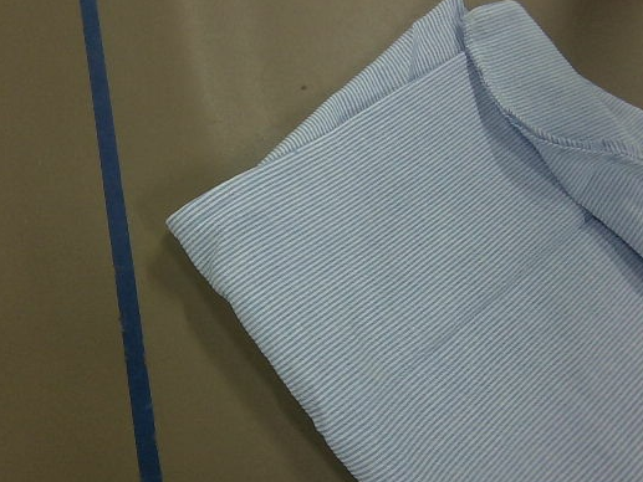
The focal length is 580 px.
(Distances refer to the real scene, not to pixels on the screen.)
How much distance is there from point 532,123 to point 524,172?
0.035m

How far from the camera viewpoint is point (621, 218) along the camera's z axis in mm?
364

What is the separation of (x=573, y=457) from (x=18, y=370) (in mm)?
288

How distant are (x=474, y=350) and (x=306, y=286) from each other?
0.328 ft

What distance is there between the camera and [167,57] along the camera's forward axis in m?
0.338

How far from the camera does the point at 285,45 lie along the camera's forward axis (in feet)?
1.175

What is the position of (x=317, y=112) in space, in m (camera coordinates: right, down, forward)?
(-0.002, -0.075, 0.336)

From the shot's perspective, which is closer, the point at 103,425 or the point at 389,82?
the point at 103,425

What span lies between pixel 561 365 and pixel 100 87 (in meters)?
0.304

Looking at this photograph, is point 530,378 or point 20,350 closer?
point 20,350

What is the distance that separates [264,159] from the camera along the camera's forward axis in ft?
1.022

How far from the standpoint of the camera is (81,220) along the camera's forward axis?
0.301 meters

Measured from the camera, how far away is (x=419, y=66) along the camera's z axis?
0.368m

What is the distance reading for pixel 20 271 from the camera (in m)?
0.288

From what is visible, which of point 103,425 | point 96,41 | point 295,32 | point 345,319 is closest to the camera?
point 103,425

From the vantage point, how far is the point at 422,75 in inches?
14.44

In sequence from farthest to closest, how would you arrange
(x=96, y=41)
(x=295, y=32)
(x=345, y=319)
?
(x=295, y=32) → (x=96, y=41) → (x=345, y=319)

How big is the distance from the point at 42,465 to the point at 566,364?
0.905 ft

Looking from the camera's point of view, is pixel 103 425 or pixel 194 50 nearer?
pixel 103 425

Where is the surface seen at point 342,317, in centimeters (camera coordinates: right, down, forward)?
(1.1, 4.1, 30.8)

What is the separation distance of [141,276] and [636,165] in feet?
1.018

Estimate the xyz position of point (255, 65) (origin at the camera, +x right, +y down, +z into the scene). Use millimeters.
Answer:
(-40, -107, 350)

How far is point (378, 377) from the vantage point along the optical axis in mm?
304
